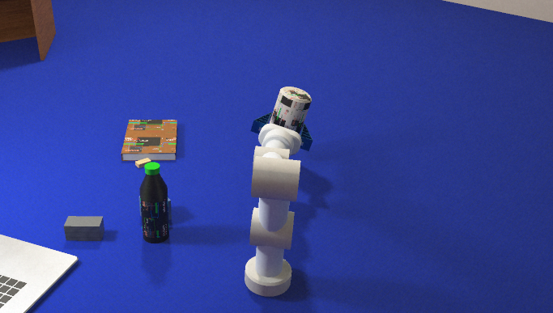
closer to camera: point (x=294, y=74) or the book at (x=150, y=140)?

the book at (x=150, y=140)

Looking at this photo, what's the depth of the block at (x=84, y=228)? (Unit: m)

around 1.03 m

Between the jar at (x=291, y=108) and the bottle at (x=154, y=205), which is at greater depth?

the jar

Please verify whether the lens is less than 5 m from point (x=410, y=106).

yes

What's the range from the camera to point (x=166, y=220)? (Unit: m)

around 1.05 m

If you measured straight from the jar at (x=291, y=108) to the book at (x=150, y=140) with a ruler, what would you get? (Unit: m)

around 0.42 m

farther from camera: point (x=274, y=92) or point (x=423, y=293)?

point (x=274, y=92)

What depth does the camera see point (x=151, y=211) at? (Unit: m)

around 1.01 m

